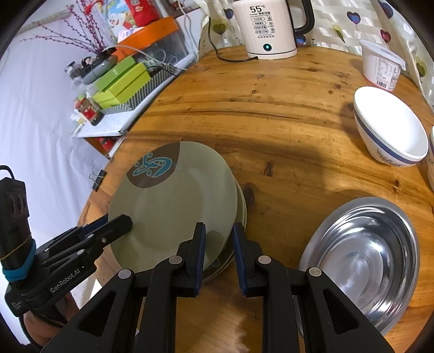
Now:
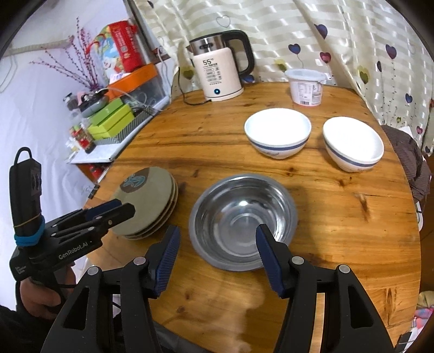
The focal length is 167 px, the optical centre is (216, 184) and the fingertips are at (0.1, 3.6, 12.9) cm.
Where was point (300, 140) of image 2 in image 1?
[424, 153]
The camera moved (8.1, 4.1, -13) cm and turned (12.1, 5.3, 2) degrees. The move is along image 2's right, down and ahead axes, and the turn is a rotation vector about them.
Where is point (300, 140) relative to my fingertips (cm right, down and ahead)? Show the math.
Same point in image 1: (424, 153)
Lens distortion: too large to triangulate
Depth ≈ 21.1 cm
Right of the camera ≈ 12.0 cm
Down from the camera ≈ -6.3 cm
Offset = (right, down, depth) − fingertips = (12.0, -6.3, 21.1) − (0.1, 3.6, 12.9) = (11.9, -9.9, 8.2) cm
Is that point where the fingertips would close? no
